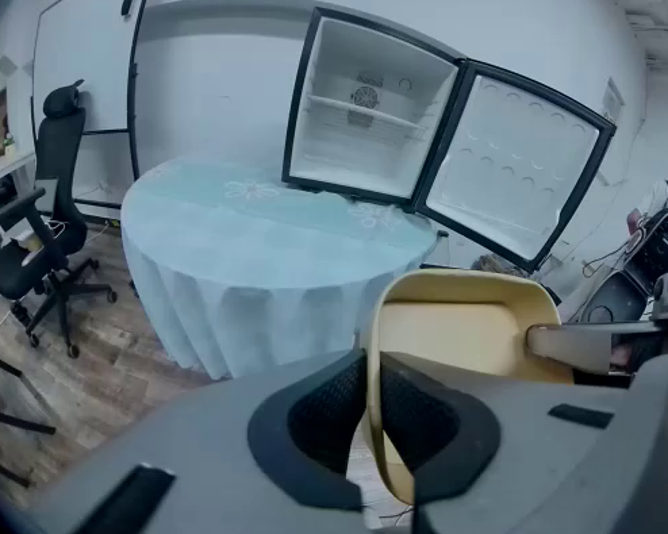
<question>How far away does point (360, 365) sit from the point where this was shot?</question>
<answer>101 mm</answer>
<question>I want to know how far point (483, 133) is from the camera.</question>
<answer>356 mm</answer>
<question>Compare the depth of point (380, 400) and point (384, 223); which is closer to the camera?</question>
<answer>Point (380, 400)</answer>
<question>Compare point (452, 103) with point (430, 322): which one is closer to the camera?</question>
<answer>Point (430, 322)</answer>
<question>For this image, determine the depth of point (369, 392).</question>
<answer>101 mm</answer>
